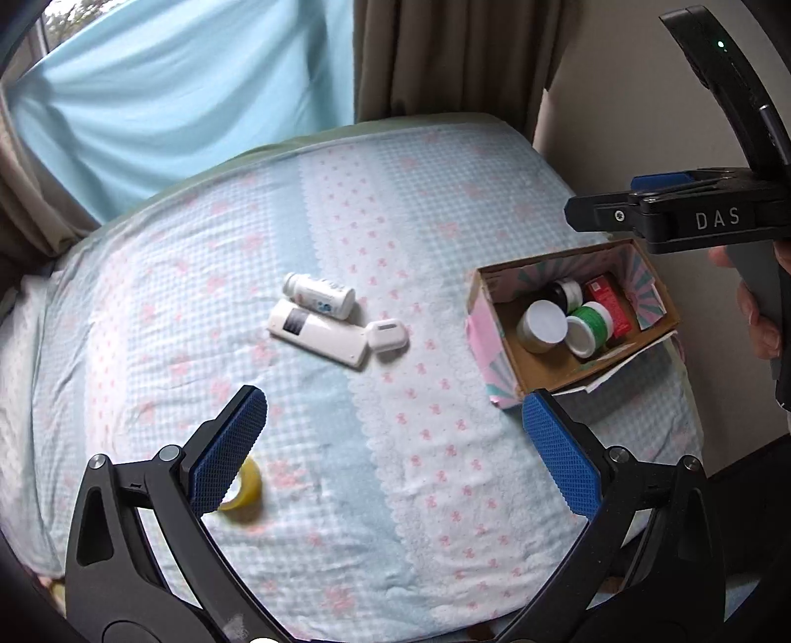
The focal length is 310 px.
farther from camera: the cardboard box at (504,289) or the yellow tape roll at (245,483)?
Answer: The cardboard box.
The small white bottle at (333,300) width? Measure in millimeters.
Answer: 47 mm.
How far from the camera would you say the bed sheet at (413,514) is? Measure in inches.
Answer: 12.5 in.
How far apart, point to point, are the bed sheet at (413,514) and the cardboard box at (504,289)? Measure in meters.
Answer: 0.333 m.
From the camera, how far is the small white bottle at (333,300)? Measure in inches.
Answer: 16.6 in.
